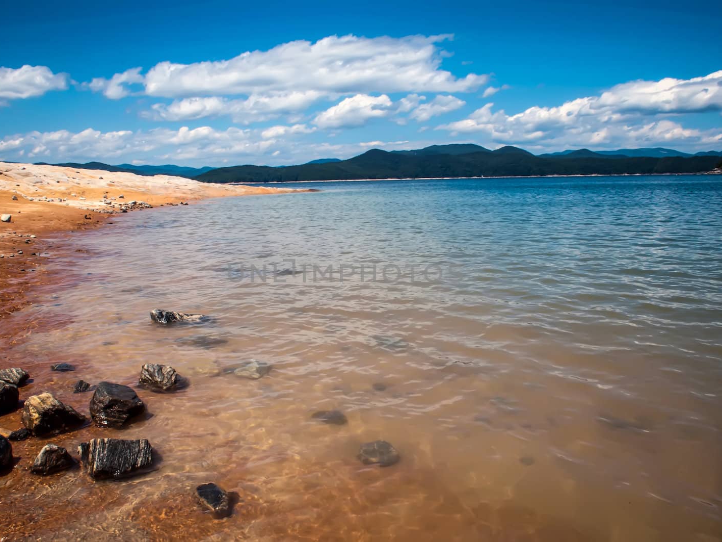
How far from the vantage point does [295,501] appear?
13.0ft

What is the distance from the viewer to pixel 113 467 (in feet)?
13.5

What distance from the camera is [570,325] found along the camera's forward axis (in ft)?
27.0

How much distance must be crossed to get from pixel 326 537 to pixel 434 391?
2754 mm

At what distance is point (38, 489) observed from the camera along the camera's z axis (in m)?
3.79

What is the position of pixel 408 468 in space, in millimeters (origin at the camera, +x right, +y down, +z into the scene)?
(498, 2101, 4475)

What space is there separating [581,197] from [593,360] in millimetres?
54592

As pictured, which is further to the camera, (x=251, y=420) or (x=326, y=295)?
(x=326, y=295)

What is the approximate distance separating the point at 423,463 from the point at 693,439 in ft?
10.0

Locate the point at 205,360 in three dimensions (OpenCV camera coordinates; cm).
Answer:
(-263, 151, 693)

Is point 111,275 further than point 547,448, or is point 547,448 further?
point 111,275

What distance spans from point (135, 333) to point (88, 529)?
520 cm

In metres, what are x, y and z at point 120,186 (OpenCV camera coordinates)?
(-29.43, -10.33, 49.84)

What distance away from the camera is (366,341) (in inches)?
300

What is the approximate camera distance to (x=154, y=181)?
204ft

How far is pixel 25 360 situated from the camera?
21.6 ft

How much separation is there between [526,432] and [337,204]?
49.0m

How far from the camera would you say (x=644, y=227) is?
22.4 m

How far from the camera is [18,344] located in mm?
7225

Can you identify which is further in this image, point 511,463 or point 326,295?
point 326,295

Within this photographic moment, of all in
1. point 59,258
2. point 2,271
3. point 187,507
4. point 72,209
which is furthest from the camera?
point 72,209

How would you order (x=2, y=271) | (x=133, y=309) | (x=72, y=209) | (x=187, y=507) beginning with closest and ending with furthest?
1. (x=187, y=507)
2. (x=133, y=309)
3. (x=2, y=271)
4. (x=72, y=209)

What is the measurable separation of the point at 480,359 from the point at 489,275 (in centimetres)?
597
